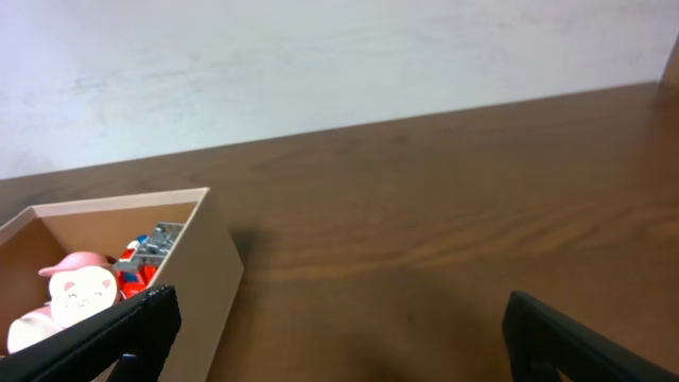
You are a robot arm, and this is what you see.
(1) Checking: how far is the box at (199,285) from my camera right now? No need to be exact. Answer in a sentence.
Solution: Relative to the camera, the box at (199,285) sits at a depth of 10 inches.
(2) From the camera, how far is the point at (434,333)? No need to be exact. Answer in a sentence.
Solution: Seen from the camera, the point at (434,333) lies at a depth of 11 inches.
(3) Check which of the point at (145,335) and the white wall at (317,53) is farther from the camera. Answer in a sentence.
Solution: When the point at (145,335) and the white wall at (317,53) are compared by camera distance, the farther is the white wall at (317,53).
